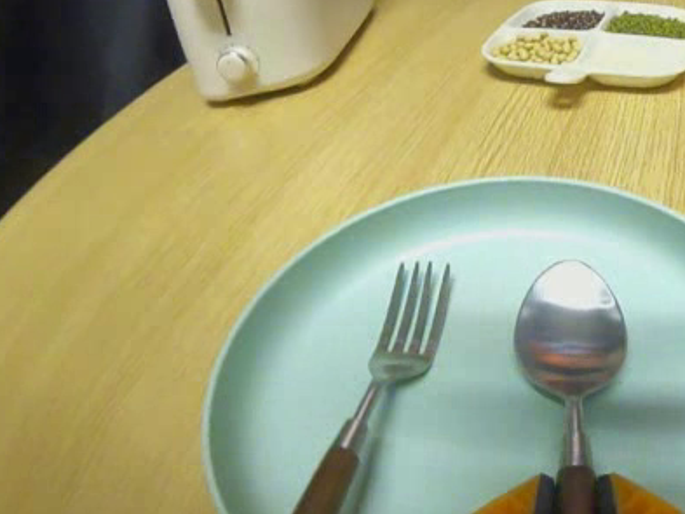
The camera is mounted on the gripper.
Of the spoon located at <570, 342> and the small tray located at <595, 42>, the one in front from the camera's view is the spoon.
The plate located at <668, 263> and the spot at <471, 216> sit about 8.8 centimeters from each other.
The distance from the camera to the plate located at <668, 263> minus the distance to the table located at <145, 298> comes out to -10.8 centimeters.
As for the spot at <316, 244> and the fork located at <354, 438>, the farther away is the spot at <316, 244>.
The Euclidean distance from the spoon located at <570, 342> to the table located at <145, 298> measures 22.4 centimeters.
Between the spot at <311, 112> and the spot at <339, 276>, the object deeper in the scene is the spot at <311, 112>.
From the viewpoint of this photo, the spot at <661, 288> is 19.3 centimeters away.
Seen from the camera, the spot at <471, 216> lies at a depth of 24.4 centimeters.
